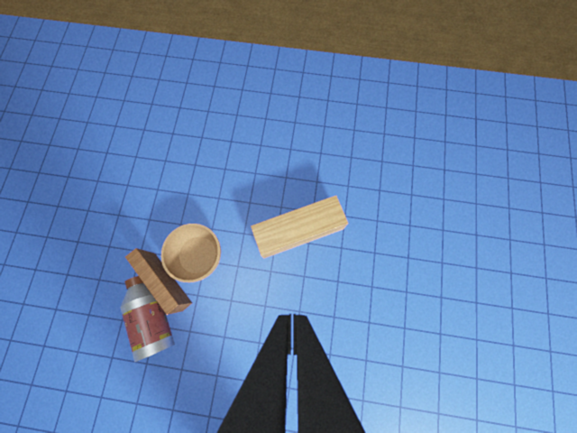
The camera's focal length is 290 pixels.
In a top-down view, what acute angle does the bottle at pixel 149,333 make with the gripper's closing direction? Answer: 67°
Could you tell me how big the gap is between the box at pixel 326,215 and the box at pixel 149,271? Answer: 14.2 cm
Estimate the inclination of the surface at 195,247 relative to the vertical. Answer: 90°
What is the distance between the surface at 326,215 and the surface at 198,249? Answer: 23.3 cm
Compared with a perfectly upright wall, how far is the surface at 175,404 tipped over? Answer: 90°
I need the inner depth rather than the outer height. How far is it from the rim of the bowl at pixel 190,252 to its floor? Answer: 3.6 cm
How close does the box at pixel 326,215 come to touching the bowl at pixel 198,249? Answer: 5.9 cm
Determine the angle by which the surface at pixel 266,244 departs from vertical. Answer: 90°
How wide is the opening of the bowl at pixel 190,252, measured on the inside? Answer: 9.0 cm
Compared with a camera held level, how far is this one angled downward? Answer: 76°
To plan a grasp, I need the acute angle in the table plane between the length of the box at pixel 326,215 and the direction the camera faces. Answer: 72°
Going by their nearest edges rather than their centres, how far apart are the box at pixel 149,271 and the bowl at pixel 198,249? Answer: 0.8 cm
